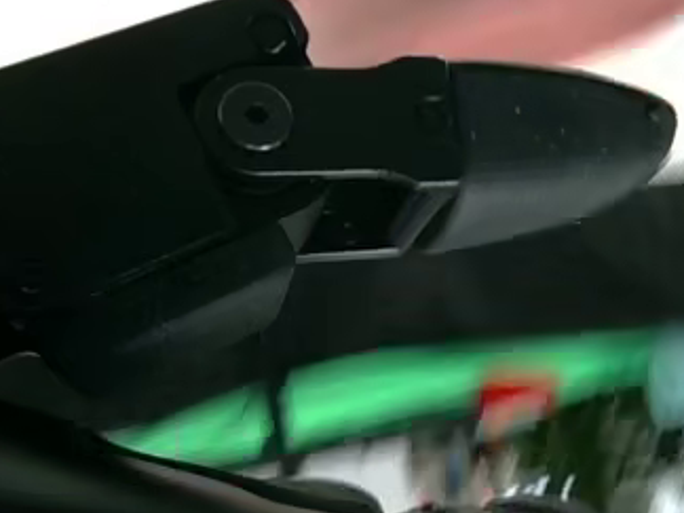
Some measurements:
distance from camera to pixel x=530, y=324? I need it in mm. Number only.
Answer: 879
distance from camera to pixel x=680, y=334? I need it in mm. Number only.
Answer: 937
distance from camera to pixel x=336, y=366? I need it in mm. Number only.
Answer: 849
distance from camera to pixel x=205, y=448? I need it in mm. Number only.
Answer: 888
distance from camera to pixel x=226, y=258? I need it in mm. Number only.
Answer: 83
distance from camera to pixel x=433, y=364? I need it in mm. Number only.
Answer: 870
